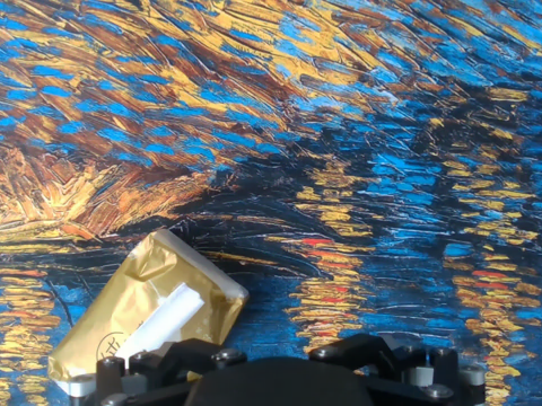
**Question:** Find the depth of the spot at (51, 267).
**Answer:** 16.1 inches

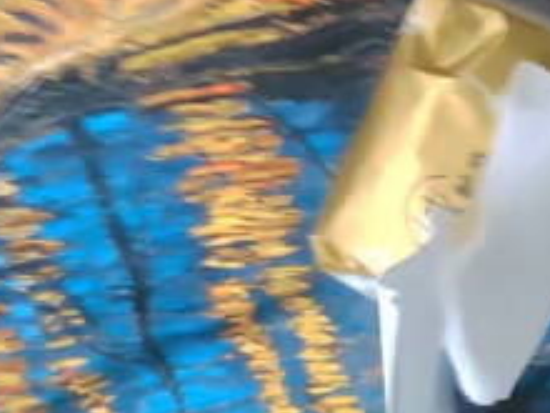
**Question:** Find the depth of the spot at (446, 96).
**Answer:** 15.2 inches

